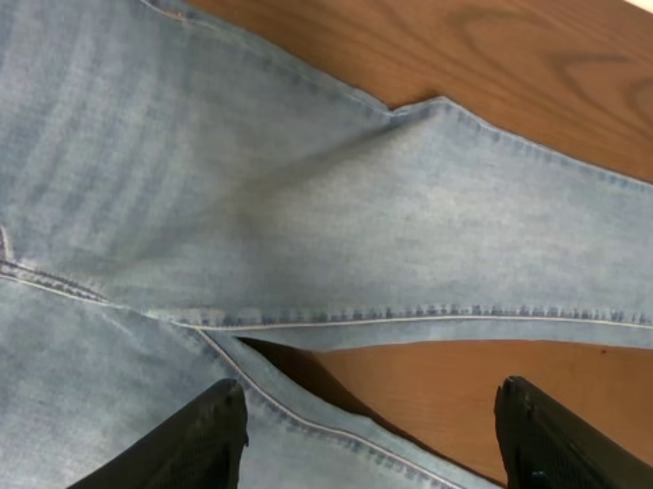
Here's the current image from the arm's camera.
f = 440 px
What's the range from the camera to the surface at (136,19)? 337 mm
What's the range from the camera to the surface at (197,205)? 330 mm
What's the range from the camera to the surface at (147,360)? 311 mm
